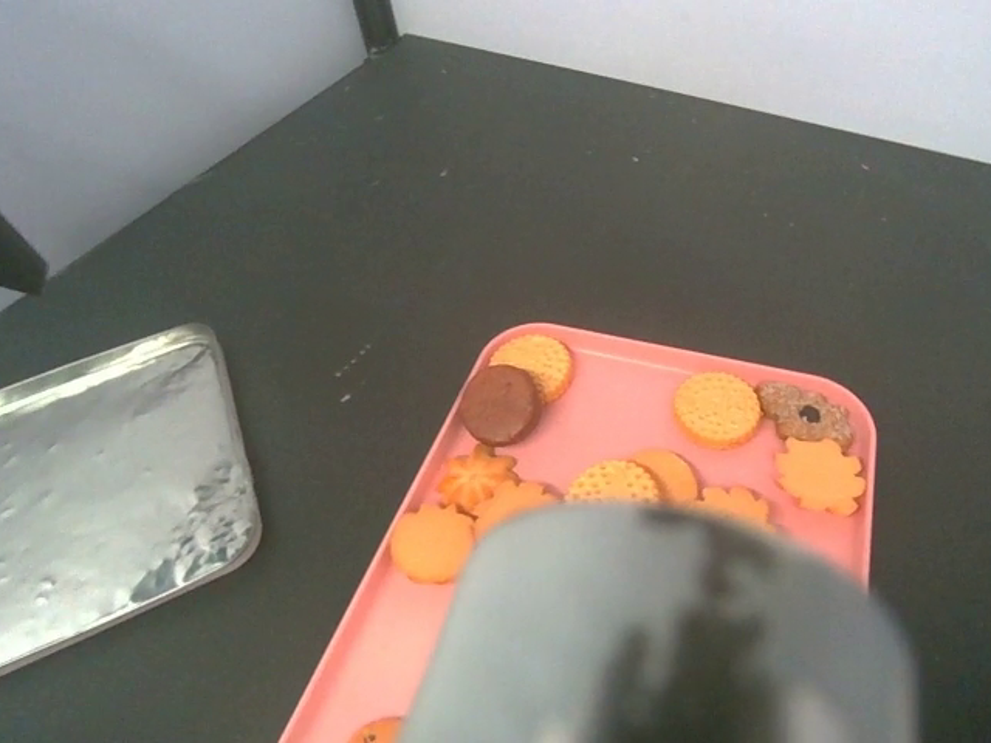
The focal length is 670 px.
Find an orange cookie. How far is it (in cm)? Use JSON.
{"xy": [716, 403], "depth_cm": 36.0}
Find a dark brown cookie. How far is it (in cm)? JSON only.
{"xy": [502, 398], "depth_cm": 35.6}
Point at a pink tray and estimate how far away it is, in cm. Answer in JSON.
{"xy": [607, 421], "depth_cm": 37.0}
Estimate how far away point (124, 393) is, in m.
0.408
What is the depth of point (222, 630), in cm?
31.3
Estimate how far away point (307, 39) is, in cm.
67.7
